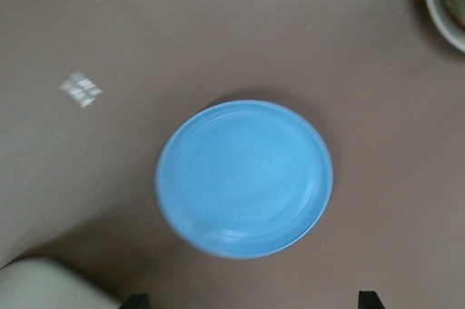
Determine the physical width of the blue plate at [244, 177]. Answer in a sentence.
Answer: In reality, the blue plate at [244, 177] is 0.203 metres wide.
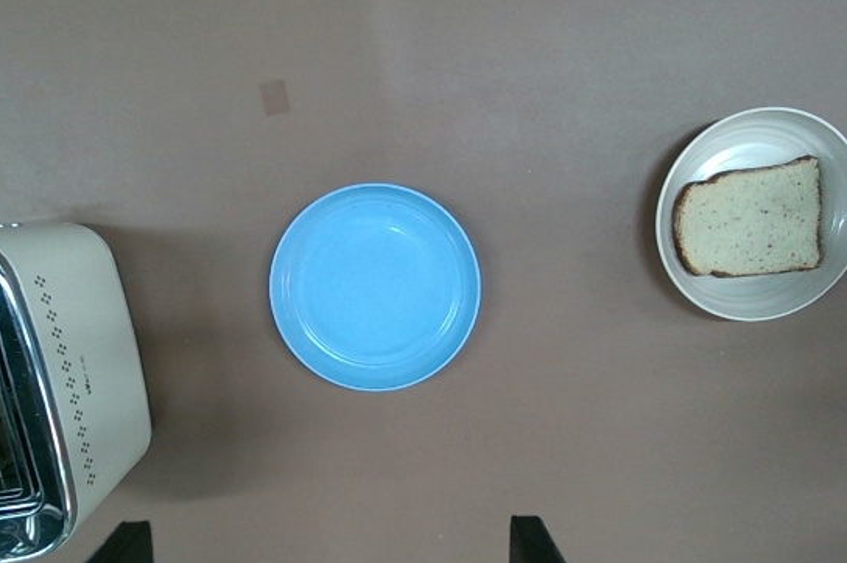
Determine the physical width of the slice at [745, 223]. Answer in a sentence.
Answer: In reality, the slice at [745, 223] is 0.136 metres wide.
